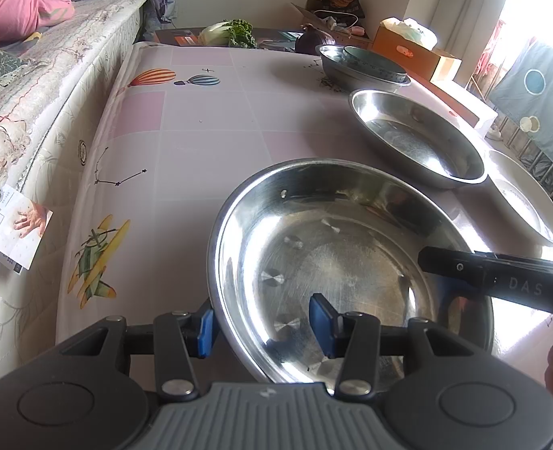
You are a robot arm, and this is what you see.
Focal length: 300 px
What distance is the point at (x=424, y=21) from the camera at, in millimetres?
1260 millimetres, roughly.
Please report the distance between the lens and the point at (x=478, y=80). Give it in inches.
82.7 inches from the camera.
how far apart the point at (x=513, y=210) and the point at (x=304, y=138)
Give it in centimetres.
Estimated: 25.9 centimetres.
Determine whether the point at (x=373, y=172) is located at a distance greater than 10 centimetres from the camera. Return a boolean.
true
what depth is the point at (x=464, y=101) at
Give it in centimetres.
Somewhere near 94.1 centimetres.
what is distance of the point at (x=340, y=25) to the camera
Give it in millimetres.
Looks like 1476 millimetres.
